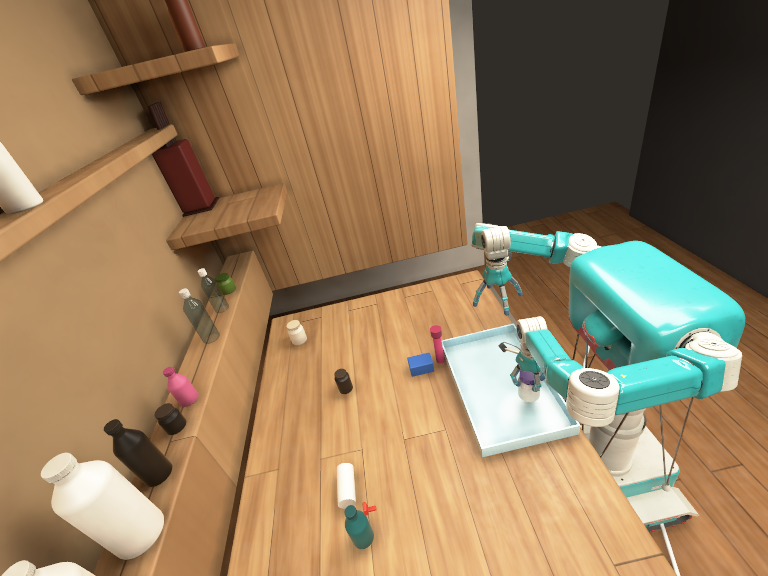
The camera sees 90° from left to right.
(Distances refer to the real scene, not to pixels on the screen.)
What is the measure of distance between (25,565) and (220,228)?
119.1 cm

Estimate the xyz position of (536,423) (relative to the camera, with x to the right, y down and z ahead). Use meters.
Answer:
(0.478, 0.425, 1.205)

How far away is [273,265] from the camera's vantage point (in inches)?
85.08

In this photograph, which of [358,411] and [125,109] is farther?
[125,109]

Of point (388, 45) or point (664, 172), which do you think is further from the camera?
point (664, 172)

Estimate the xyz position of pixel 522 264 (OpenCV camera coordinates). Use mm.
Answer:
(1151, -195, 3195)

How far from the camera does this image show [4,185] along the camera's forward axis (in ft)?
2.741

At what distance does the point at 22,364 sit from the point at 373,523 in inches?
37.00

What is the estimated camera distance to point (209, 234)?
62.82 inches

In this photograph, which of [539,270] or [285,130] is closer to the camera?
[285,130]

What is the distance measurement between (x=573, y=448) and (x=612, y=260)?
0.569m

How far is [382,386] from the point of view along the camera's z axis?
1.452 meters

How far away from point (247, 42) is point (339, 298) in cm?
203.0

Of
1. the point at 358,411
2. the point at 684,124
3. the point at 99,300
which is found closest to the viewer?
the point at 99,300

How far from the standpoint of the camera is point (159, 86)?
162.5 centimetres

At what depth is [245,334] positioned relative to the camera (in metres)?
1.667

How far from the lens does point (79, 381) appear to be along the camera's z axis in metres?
1.004

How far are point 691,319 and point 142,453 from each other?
53.96 inches

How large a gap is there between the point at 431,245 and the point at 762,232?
2.032m

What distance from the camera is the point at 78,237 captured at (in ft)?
3.666

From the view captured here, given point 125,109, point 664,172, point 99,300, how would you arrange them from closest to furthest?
1. point 99,300
2. point 125,109
3. point 664,172

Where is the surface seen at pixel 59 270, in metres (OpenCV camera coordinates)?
(-0.864, -0.047, 1.024)

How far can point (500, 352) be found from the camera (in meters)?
1.469
